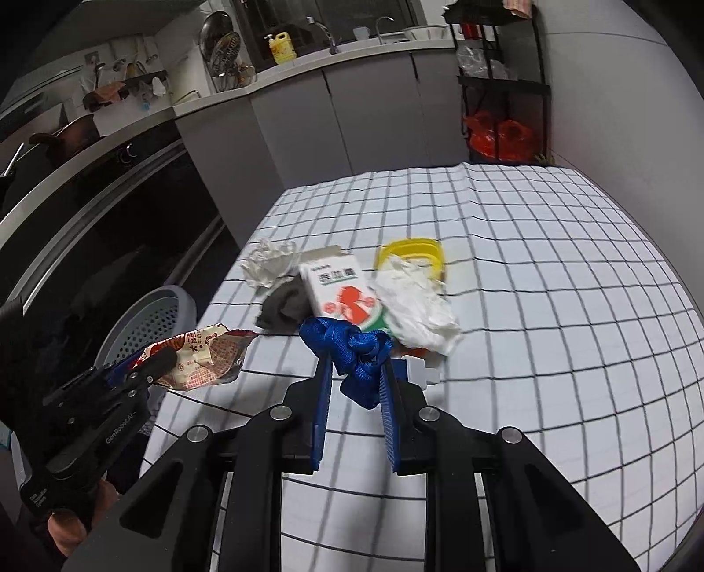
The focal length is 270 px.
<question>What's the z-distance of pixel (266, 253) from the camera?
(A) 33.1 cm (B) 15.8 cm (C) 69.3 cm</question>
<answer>(A) 33.1 cm</answer>
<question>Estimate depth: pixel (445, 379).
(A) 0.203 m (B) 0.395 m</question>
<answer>(A) 0.203 m</answer>
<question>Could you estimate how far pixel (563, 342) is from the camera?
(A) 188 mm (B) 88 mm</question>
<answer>(A) 188 mm</answer>
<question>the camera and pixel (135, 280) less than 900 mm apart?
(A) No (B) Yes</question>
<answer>(B) Yes</answer>
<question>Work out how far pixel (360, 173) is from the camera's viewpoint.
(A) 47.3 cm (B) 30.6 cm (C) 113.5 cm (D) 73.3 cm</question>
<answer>(C) 113.5 cm</answer>
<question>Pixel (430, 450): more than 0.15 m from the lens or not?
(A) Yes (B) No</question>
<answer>(B) No</answer>
